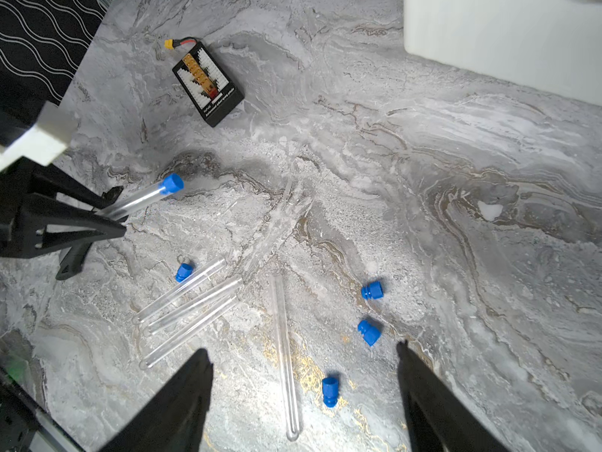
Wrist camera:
Which way should I jog the tool to line it up with the loose stopper at 368,332, left or right?
1: right
2: left
-> 1
Estimate the distance from the camera to the loose stopper at 368,332.
1: 20 inches
2: 14 inches
3: 10 inches
-> 3
